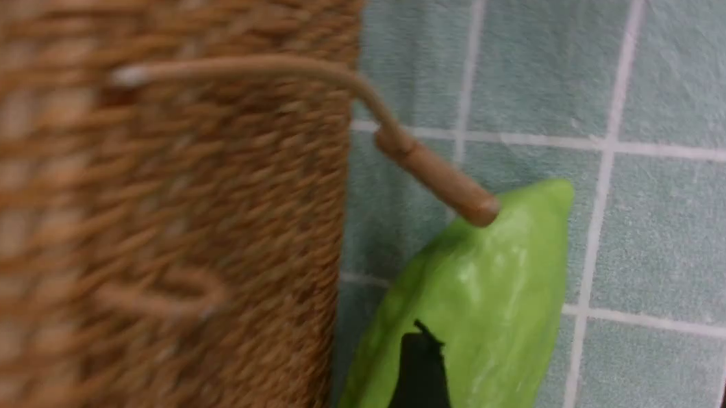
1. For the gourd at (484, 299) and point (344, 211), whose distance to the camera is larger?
point (344, 211)
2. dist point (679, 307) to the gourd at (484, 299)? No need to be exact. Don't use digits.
seven centimetres
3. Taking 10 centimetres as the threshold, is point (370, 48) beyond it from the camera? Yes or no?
yes
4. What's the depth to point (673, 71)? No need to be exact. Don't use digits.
seventeen centimetres
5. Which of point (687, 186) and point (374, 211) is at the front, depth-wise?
point (687, 186)
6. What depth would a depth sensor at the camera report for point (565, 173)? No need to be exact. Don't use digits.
eighteen centimetres
